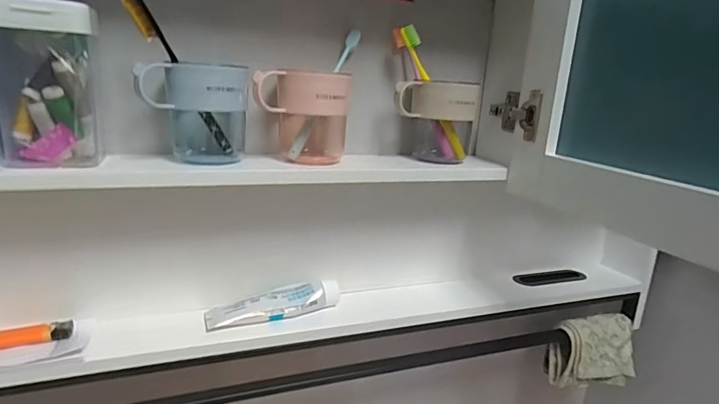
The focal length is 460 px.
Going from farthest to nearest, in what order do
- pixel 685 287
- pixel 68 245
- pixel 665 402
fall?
1. pixel 665 402
2. pixel 685 287
3. pixel 68 245

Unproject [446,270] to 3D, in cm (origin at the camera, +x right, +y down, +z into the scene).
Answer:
(13.3, 10.4, 70.1)

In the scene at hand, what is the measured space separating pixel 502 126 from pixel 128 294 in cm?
54.4

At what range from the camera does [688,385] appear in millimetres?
682

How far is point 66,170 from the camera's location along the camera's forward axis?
1.473 feet

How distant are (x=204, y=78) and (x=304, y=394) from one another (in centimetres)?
57.4

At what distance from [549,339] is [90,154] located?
69.3 centimetres

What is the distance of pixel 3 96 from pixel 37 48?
60 mm

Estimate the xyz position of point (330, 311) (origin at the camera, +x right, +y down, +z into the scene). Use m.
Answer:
(-0.040, 0.153, 0.642)

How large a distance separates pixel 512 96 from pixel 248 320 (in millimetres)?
441

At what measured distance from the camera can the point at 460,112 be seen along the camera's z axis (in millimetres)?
581

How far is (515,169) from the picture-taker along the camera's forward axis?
0.580m

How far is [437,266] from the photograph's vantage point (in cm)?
70.2

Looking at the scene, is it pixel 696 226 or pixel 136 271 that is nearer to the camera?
pixel 696 226

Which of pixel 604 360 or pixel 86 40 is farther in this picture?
pixel 604 360

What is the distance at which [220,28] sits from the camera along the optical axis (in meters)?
0.645

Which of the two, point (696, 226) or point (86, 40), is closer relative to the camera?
point (696, 226)

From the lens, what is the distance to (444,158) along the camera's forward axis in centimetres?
59.8

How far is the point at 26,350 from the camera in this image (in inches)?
18.53

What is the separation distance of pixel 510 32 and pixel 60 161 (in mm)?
538

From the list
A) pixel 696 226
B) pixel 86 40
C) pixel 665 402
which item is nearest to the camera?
pixel 696 226

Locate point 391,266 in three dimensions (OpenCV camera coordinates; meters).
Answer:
(0.048, 0.099, 0.701)

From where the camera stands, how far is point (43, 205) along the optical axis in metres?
0.544
